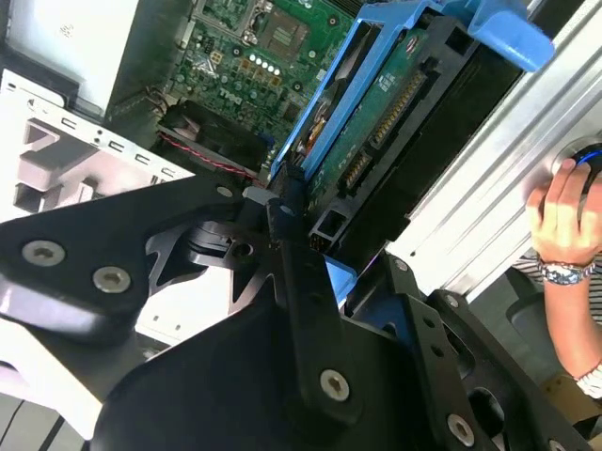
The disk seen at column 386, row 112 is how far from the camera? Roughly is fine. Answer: approximately 11 cm
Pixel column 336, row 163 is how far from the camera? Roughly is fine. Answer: approximately 13 cm
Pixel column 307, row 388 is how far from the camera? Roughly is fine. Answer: approximately 6 cm
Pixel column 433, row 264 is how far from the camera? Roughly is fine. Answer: approximately 56 cm
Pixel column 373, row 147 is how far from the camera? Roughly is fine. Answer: approximately 11 cm
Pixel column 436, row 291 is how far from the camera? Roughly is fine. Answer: approximately 12 cm
